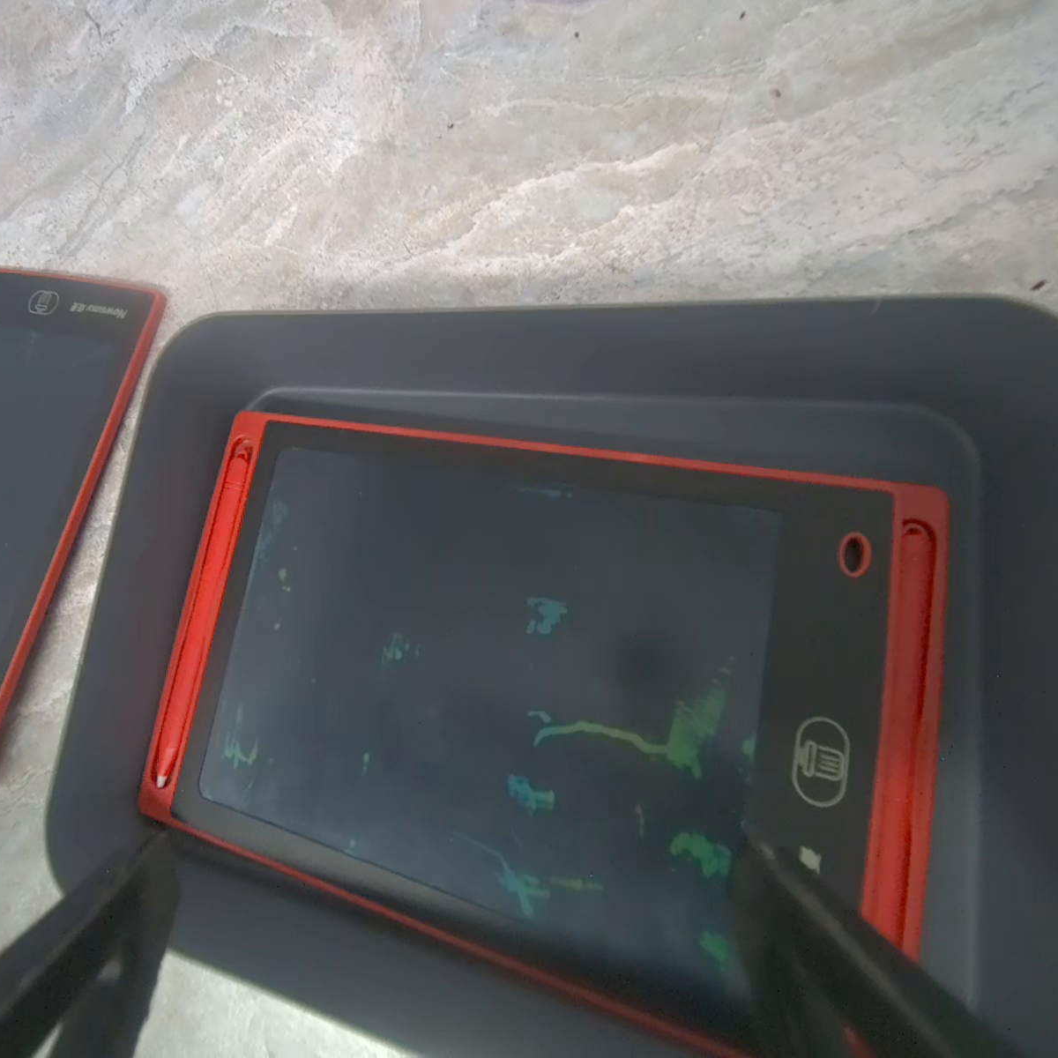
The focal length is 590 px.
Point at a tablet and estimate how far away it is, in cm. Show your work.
Pixel: (527, 663)
Edge pixels: (163, 691), (933, 782)
Size in the image = √((933 - 163)² + (782 - 691)²) = 775 px
Real size ≈ 23.7 cm
Distance from the camera = focal length × real size / size in the image = 590 × 23.7 / 775 = 18.0 cm
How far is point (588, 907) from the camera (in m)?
0.161
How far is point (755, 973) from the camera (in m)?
0.082
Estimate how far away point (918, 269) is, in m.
0.182
